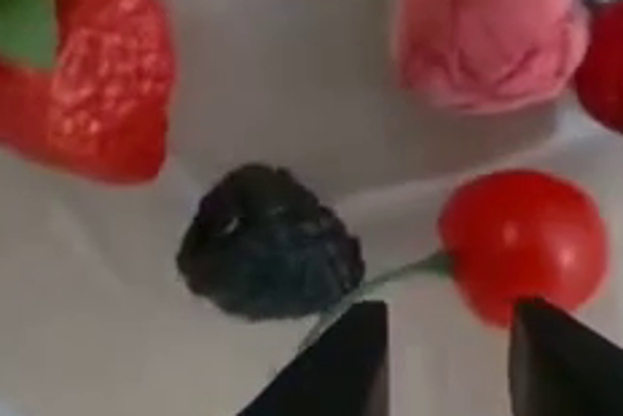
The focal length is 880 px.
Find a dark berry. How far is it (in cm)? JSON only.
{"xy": [269, 253], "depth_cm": 13.6}
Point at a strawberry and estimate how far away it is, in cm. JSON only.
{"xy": [36, 25], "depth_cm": 12.7}
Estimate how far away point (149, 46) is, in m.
0.132
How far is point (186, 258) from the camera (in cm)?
13.9
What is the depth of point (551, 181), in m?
0.143
